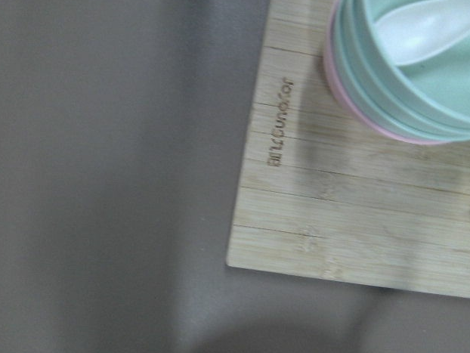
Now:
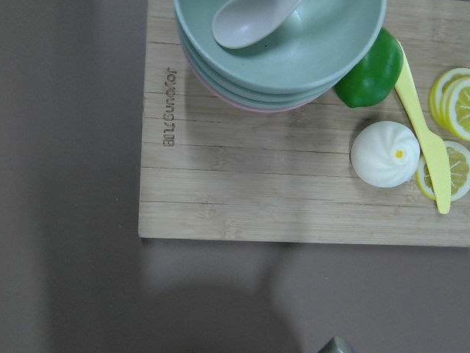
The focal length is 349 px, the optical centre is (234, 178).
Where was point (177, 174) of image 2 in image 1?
[279, 198]
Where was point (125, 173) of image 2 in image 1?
[216, 190]
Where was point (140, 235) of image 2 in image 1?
[228, 263]
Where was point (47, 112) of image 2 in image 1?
[137, 111]
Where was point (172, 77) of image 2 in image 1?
[287, 89]
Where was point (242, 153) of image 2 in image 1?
[355, 183]
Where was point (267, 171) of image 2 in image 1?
[379, 206]
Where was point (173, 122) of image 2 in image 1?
[282, 140]
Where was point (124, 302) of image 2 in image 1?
[198, 336]
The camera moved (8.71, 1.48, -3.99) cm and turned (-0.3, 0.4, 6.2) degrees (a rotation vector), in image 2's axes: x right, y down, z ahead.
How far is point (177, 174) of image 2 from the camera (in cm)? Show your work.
In image 1: (279, 198)
Lens distortion: small
Corrected for the turn = (279, 198) rotated by (0.3, -0.4, -6.2) degrees = (278, 191)
Parallax in x = 278 - 177 = 101 px
Pixels from centre = 278 - 234 = 44 px
Depth = (focal length * move right - pixels from centre * move ahead) / parallax = (349 * 8.71 - 44 * (-3.99)) / 101 = (3039.79 - (-175.56)) / 101 = 3215.35 / 101 = 31.8 cm
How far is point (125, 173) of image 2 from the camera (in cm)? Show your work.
In image 1: (216, 190)
Lens distortion: small
Corrected for the turn = (216, 190) rotated by (0.3, -0.4, -6.2) degrees = (215, 190)
Parallax in x = 215 - 125 = 90 px
Pixels from centre = 215 - 234 = -19 px
Depth = (focal length * move right - pixels from centre * move ahead) / parallax = (349 * 8.71 - (-19) * (-3.99)) / 90 = (3039.79 - 75.81) / 90 = 2963.98 / 90 = 32.9 cm
